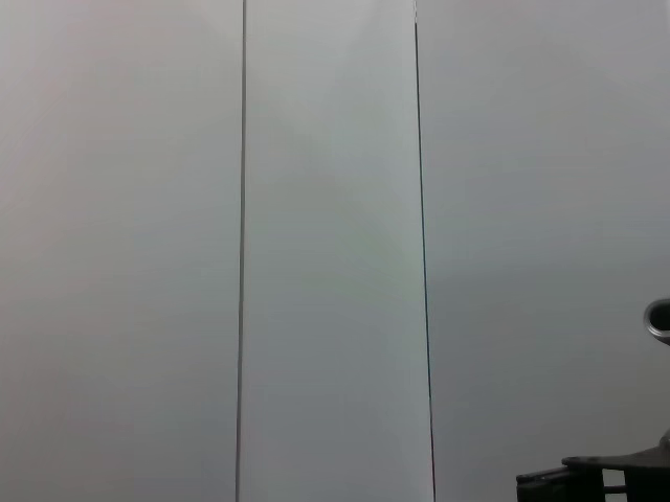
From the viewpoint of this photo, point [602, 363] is 82.5 cm away.
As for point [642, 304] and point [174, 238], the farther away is point [642, 304].
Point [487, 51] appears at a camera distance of 101.3 cm.
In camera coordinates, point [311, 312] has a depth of 80.7 cm.
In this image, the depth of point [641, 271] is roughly 82.0 cm.
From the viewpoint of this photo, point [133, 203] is 65.1 cm away.
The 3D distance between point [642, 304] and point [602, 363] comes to 8.9 cm.
